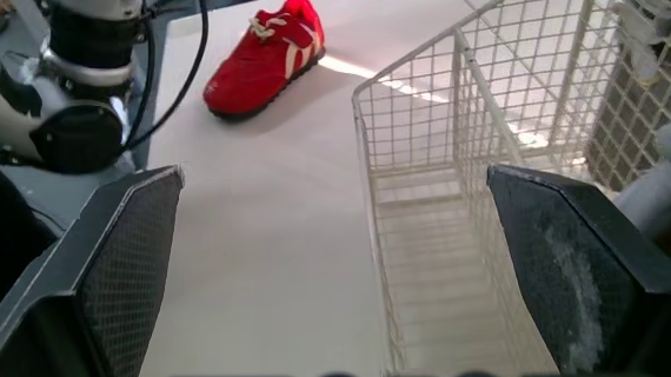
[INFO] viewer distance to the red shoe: 471 mm
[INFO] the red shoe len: 155 mm
